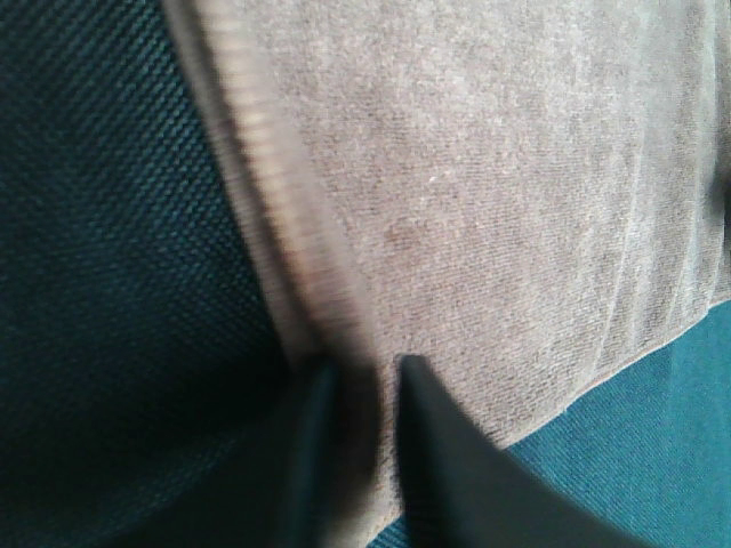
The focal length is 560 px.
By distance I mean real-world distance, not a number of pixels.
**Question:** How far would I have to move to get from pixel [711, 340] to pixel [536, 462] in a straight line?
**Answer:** The distance is about 0.167 meters.

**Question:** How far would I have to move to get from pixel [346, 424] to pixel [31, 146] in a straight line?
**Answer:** The distance is about 0.083 meters.

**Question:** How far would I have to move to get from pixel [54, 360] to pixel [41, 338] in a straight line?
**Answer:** The distance is about 0.004 meters.

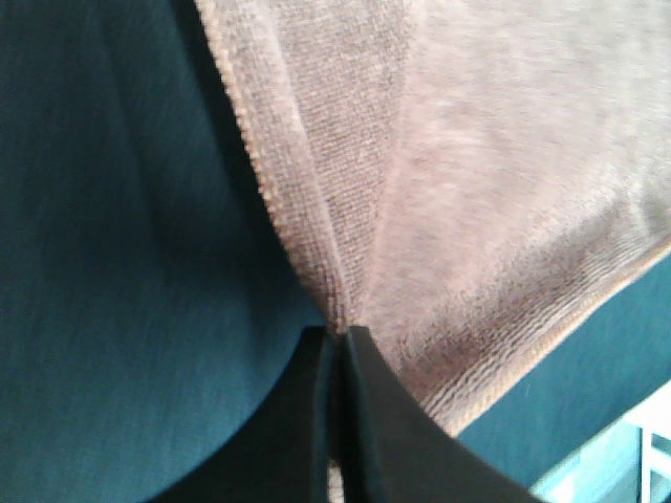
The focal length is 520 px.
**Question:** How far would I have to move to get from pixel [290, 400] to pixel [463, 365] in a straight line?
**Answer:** The distance is about 0.104 meters.

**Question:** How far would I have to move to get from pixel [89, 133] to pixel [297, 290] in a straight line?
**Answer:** The distance is about 0.072 meters.

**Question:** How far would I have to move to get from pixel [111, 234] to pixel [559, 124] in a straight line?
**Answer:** The distance is about 0.180 meters.

